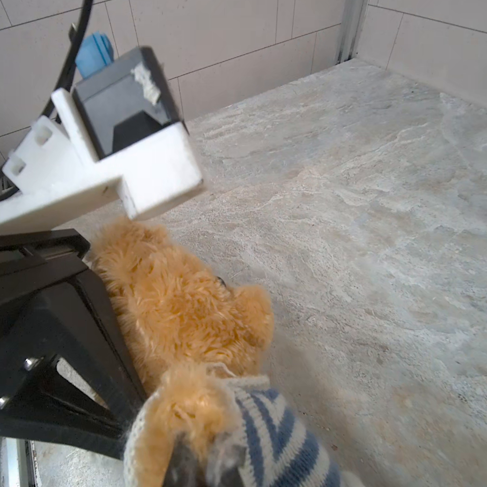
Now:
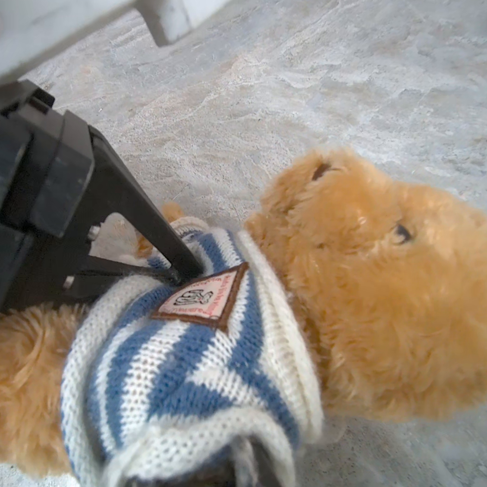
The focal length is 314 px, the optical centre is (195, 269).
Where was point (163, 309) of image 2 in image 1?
moved
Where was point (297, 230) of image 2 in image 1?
moved
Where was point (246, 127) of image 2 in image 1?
[301, 228]
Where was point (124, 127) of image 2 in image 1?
[205, 207]
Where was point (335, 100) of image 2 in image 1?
[378, 221]
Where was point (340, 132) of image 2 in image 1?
[378, 250]
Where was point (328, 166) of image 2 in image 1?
moved
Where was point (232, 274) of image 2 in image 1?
moved
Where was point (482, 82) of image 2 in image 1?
out of view
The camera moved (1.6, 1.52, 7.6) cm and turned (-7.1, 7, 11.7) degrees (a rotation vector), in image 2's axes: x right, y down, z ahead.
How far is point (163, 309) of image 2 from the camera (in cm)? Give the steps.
Match in image 1: it moved, so can't triangulate
Depth: about 11.4 cm
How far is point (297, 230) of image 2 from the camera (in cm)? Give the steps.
Match in image 1: it moved, so can't triangulate
Depth: about 13.4 cm
